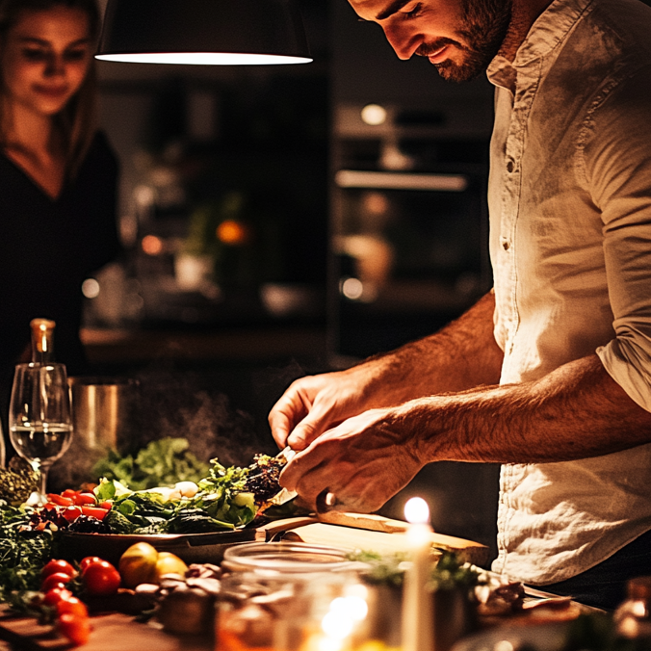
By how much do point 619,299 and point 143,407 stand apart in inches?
39.1

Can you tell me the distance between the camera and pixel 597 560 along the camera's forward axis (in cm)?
188

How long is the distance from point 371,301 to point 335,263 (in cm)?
16

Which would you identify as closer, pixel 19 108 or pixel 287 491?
pixel 287 491

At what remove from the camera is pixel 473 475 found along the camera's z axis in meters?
3.49

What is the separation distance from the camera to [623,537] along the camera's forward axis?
1864mm

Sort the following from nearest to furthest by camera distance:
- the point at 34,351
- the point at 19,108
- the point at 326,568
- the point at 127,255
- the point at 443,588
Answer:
the point at 443,588 → the point at 326,568 → the point at 34,351 → the point at 19,108 → the point at 127,255

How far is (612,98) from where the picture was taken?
180 centimetres

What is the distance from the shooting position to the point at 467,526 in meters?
3.53

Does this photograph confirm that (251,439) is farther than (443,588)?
Yes

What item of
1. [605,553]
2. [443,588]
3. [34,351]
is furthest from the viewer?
[34,351]

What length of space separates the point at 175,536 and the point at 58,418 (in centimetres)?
40

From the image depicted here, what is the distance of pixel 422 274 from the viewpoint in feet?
14.6

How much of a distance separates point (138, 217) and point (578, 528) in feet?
12.4

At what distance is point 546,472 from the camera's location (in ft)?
6.38

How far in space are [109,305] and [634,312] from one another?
3287mm

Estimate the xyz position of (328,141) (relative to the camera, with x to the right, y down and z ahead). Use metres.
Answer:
(0.01, -0.73, 5.65)

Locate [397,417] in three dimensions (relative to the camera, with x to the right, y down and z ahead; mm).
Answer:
(87, 111, 1746)

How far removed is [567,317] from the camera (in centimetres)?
189

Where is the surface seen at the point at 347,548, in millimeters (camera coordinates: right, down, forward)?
(27, 286, 1850)

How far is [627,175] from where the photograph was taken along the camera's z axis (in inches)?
68.3

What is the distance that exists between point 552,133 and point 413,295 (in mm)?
2536

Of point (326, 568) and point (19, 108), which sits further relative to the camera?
point (19, 108)
